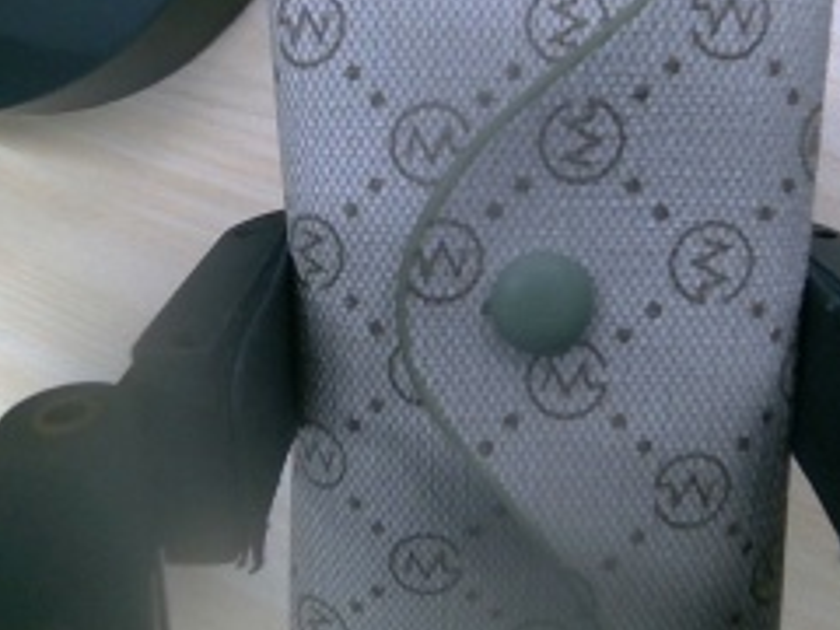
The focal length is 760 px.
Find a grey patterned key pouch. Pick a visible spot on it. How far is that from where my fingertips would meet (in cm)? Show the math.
Where the fingertips would meet: at (517, 260), depth: about 11.2 cm
Grey patterned key pouch: at (554, 271), depth: about 7.2 cm
Forward = object depth - fingertip depth = 7.2 - 11.2 = -4.0 cm
Right of the fingertips: about 0.0 cm
Down from the fingertips: about -0.1 cm
Straight-line distance = sqrt(forward^2 + right^2 + down^2) = sqrt((-4.0)^2 + 0.0^2 + (-0.1)^2) = 4.0 cm
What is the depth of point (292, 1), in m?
0.07
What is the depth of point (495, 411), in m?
0.08
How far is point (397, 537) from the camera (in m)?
0.08
